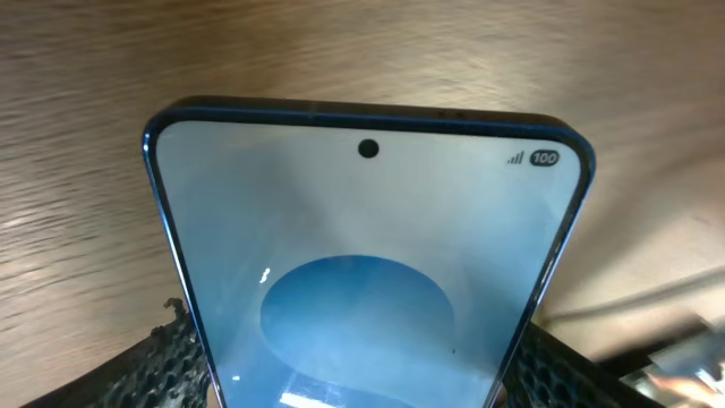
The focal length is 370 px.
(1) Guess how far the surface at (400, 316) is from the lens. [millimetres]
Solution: ~82 millimetres
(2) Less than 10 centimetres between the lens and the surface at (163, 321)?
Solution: no
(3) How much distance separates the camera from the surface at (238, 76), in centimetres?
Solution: ~9.8 centimetres
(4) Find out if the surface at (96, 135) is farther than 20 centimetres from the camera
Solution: no
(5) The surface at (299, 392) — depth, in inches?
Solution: ~3.8 inches
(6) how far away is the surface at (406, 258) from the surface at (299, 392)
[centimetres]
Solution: ~5.1 centimetres
